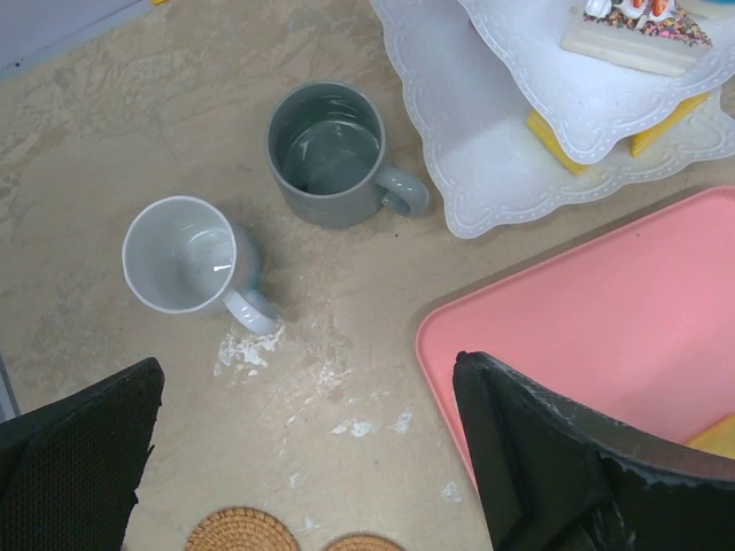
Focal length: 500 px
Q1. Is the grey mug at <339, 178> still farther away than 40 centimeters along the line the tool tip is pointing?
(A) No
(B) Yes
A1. (A) No

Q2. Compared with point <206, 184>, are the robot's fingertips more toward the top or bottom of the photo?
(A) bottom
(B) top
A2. (A) bottom

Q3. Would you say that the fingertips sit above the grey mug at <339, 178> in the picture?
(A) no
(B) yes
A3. (A) no

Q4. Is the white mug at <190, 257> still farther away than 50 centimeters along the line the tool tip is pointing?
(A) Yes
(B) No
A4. (B) No

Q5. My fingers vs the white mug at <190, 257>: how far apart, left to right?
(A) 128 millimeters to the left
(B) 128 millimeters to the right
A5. (A) 128 millimeters to the left

